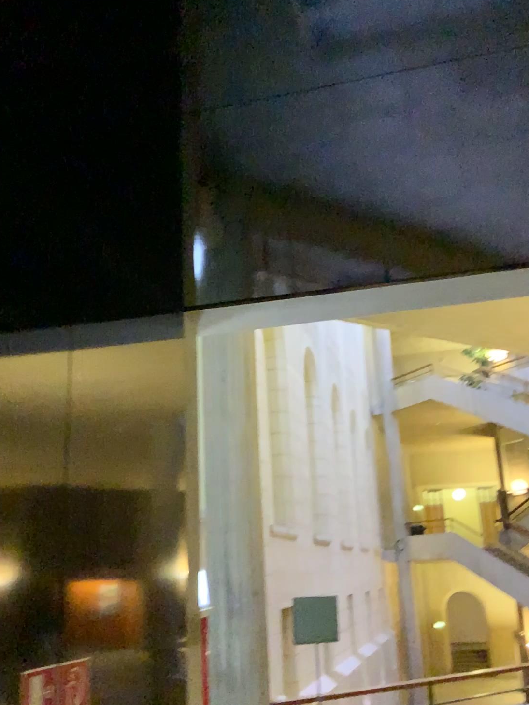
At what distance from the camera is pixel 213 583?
278cm

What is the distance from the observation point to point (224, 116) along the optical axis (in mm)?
1808

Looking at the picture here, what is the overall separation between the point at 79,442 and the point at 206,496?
39.1 inches

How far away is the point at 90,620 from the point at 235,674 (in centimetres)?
100

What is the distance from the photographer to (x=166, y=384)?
253 centimetres

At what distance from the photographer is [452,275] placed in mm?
2838

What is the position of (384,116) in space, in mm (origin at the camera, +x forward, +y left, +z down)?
(1786, -278, -550)

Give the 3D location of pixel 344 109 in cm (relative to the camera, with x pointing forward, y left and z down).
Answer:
(176, -18, -56)

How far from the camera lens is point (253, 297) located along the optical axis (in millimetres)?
2993

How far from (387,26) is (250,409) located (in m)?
1.80

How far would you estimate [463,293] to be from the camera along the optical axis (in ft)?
9.56

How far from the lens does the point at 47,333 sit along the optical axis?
1843 millimetres

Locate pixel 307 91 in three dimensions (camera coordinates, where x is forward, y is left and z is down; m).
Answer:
(1.67, -0.09, -0.57)

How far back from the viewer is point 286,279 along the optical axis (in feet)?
10.0

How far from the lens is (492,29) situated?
1470 millimetres

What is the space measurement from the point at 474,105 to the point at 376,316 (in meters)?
1.40

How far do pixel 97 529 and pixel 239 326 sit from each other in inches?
47.5
